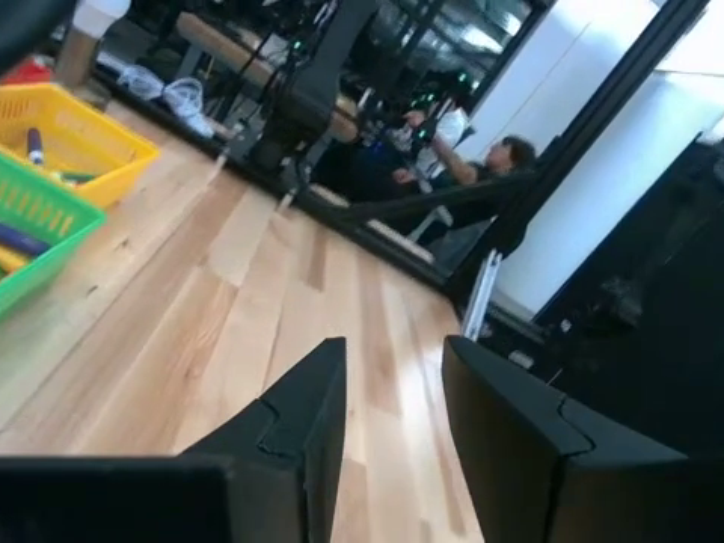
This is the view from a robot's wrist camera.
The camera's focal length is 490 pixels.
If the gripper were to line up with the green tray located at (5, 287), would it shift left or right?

left

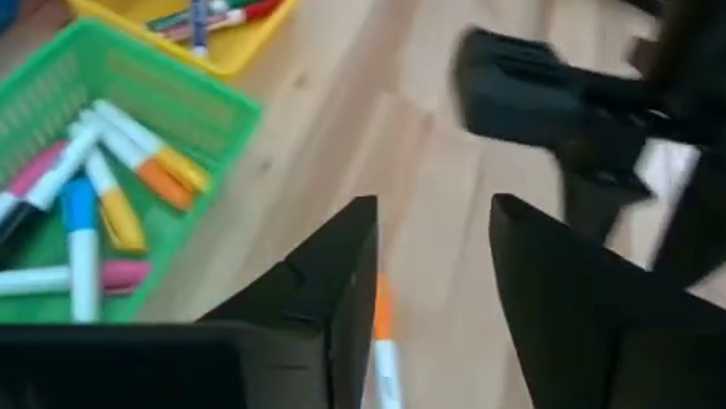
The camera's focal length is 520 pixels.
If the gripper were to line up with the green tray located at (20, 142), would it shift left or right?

left

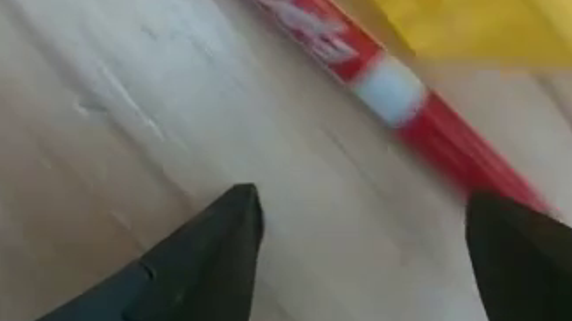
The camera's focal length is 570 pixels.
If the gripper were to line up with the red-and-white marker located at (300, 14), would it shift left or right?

left

